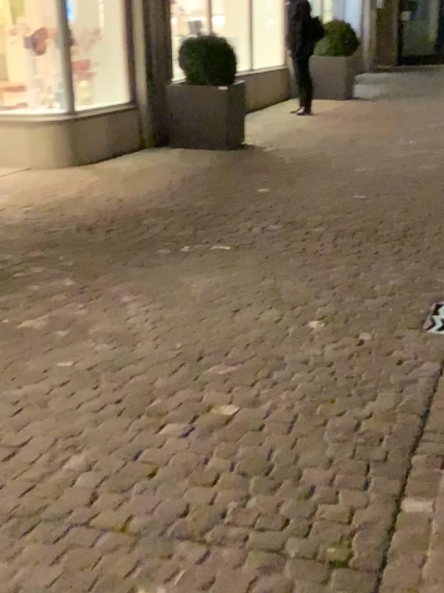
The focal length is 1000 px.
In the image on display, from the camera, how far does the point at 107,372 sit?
3.80 metres

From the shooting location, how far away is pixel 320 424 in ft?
10.9

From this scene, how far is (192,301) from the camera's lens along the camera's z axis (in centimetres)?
469

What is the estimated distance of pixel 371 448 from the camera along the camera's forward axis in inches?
123

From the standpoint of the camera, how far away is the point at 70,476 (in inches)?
116

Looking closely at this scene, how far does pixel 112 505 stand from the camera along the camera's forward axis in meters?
2.77

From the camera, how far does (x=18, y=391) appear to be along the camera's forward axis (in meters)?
3.61
